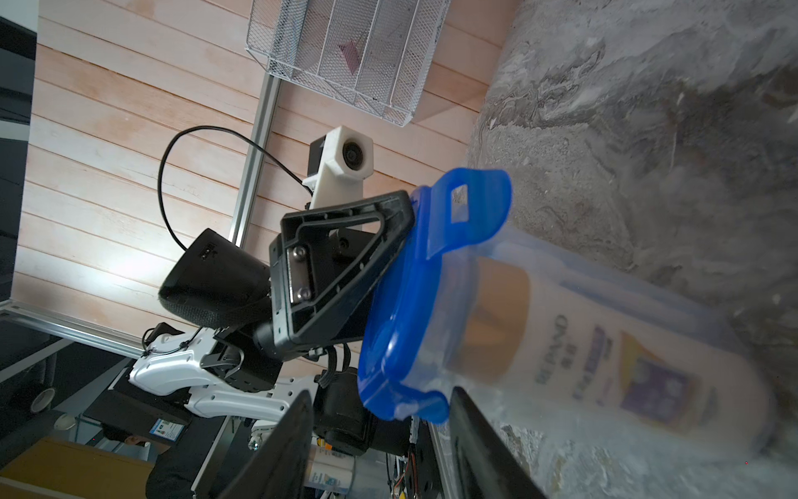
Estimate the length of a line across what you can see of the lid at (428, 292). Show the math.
Actual size ≈ 8.9 cm
Endpoints: (391, 419), (466, 169)
Size in pixels = sqrt((466 - 391)^2 + (419 - 169)^2) = 261 px
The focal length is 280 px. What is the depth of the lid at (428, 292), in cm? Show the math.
Distance = focal length * actual size / size in pixels = 280 * 8.9 / 261 = 9.5 cm
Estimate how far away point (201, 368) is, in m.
0.319
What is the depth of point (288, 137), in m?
0.621
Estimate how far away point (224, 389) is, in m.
0.392
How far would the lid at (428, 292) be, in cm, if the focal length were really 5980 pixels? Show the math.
Distance = focal length * actual size / size in pixels = 5980 * 8.9 / 261 = 203.9 cm
